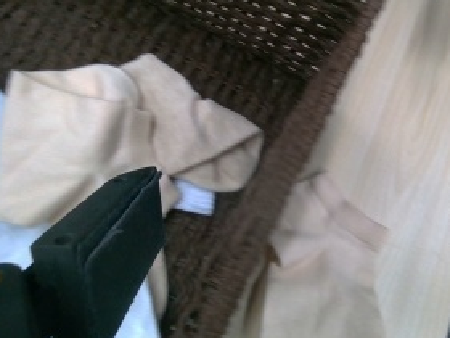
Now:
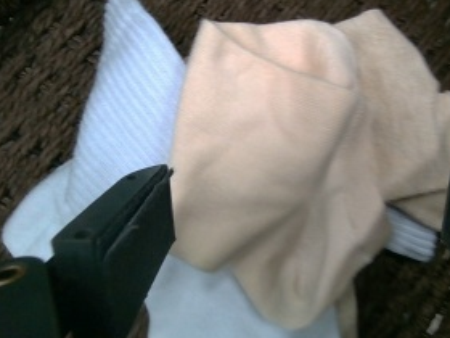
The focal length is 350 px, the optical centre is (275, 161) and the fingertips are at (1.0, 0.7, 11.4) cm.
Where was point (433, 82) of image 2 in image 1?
[192, 94]
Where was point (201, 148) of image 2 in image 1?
[18, 148]
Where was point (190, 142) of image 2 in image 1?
[9, 145]
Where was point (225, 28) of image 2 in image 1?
[32, 74]
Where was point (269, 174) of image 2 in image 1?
[66, 159]
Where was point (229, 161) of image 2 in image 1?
[37, 154]
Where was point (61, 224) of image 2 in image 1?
out of view
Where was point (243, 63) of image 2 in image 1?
[45, 94]
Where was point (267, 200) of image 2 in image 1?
[65, 175]
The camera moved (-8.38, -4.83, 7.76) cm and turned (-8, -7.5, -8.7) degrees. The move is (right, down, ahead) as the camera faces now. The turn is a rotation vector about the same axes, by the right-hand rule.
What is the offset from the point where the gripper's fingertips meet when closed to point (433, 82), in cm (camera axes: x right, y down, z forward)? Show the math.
Match in image 1: (192, 94)
Lens distortion: small
Corrected for the turn = (192, 94) rotated by (8, 7.5, 8.7) degrees = (252, 35)
Disparity in x = 252 - 433 = -181 px
Pixels from centre = 252 - 275 = -23 px
Depth = (focal length · move right - pixels from centre · move ahead) / disparity = (350 · (-8.38) - (-23) · 7.76) / (-181) = (-2933 - (-178.48)) / (-181) = -2754.52 / (-181) = 15.2 cm
Right of the camera = (x - centre x) · depth / focal length = (433 - 275) · 15.2 / 350 = 6.9 cm
Down from the camera = (y - centre y) · depth / focal length = (82 - 161) · 15.2 / 350 = -3.4 cm
Offset = (right, down, depth) - fingertips = (6.9, -3.4, 15.2) - (1.0, 0.7, 11.4) = (5.9, -4.1, 3.8) cm
Between the fingers? no
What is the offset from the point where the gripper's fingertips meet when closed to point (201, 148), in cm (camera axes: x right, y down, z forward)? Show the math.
Match in image 1: (18, 148)
Lens distortion: small
Corrected for the turn = (18, 148) rotated by (8, 7.5, 8.7) degrees = (86, 68)
Disparity in x = 86 - 201 = -115 px
Pixels from centre = 86 - 275 = -189 px
Depth = (focal length · move right - pixels from centre · move ahead) / disparity = (350 · (-8.38) - (-189) · 7.76) / (-115) = (-2933 - (-1466.64)) / (-115) = -1466.36 / (-115) = 12.8 cm
Right of the camera = (x - centre x) · depth / focal length = (201 - 275) · 12.8 / 350 = -2.7 cm
Down from the camera = (y - centre y) · depth / focal length = (148 - 161) · 12.8 / 350 = -0.5 cm
Offset = (right, down, depth) - fingertips = (-2.7, -0.5, 12.8) - (1.0, 0.7, 11.4) = (-3.7, -1.2, 1.4) cm
Between the fingers? no
